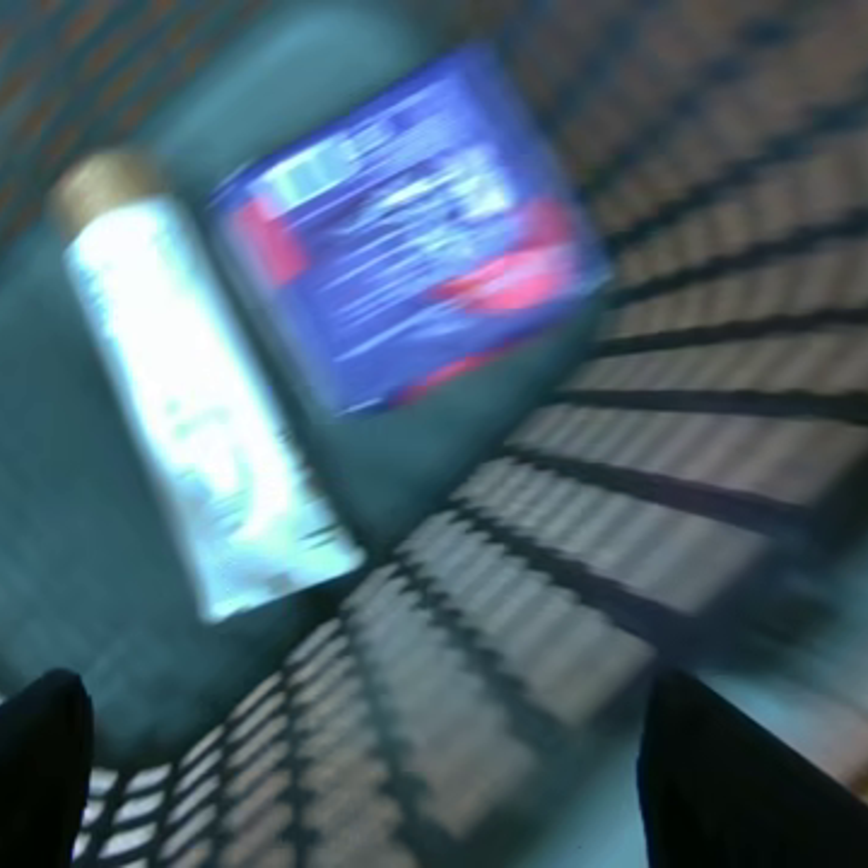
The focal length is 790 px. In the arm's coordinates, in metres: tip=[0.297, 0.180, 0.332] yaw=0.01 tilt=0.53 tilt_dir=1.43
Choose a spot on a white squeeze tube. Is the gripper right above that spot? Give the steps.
White squeeze tube: pixel (261, 538)
Where the gripper would land: (300, 548)
Error right in the image ≈ -0.019 m
Error up in the image ≈ 0.004 m
Image right, in the arm's axes = (cos(yaw), sin(yaw)) = (cos(0.01), sin(0.01)) = (1.000, 0.010)
Image up, in the arm's axes = (-sin(yaw), cos(yaw)) = (-0.010, 1.000)
Move = error right * image right + error up * image up = -0.019 * (1.000, 0.010) + 0.004 * (-0.010, 1.000) = (-0.019, 0.004) m
New position = tip + move = (0.297, 0.180) + (-0.019, 0.004) = (0.278, 0.184) m
Length of the move = sqrt((-0.019)^2 + 0.004^2) = 0.019 m
Lined up (within 0.02 m)? 0.019 < 0.02, so yes
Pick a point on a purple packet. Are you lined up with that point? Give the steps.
Purple packet: pixel (406, 232)
Where the gripper would land: (300, 548)
Error right in the image ≈ 0.044 m
Error up in the image ≈ 0.145 m
Image right, in the arm's axes = (cos(yaw), sin(yaw)) = (cos(0.01), sin(0.01)) = (1.000, 0.010)
Image up, in the arm's axes = (-sin(yaw), cos(yaw)) = (-0.010, 1.000)
Move = error right * image right + error up * image up = 0.044 * (1.000, 0.010) + 0.145 * (-0.010, 1.000) = (0.043, 0.145) m
New position = tip + move = (0.297, 0.180) + (0.043, 0.145) = (0.340, 0.325) m
Length of the move = sqrt(0.043^2 + 0.145^2) = 0.151 m
Lined up (within 0.02 m)? 0.151 >= 0.02, so no
